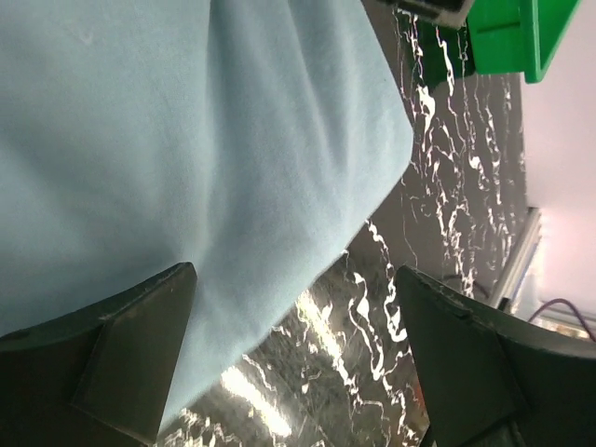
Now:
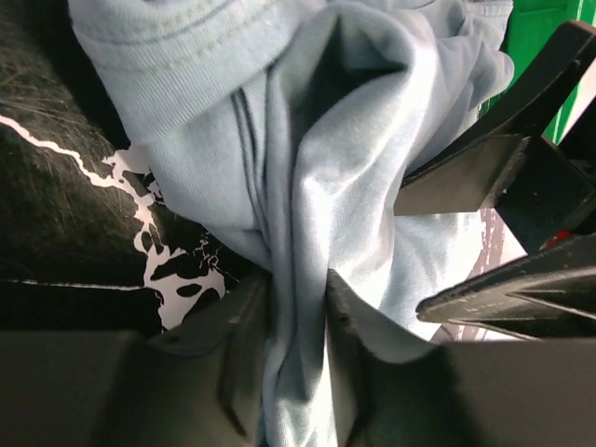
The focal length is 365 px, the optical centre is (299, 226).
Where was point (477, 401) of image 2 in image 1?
on the gripper
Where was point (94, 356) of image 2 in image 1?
on the gripper
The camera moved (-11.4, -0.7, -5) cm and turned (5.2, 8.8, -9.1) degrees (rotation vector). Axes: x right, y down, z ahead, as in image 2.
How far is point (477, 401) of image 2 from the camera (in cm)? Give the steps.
Match in image 1: it moves with the camera, so can't triangulate
Estimated depth ≈ 3.0 cm
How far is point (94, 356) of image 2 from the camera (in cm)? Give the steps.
Match in image 1: it moves with the camera, so can't triangulate
Estimated depth ≈ 3.2 cm
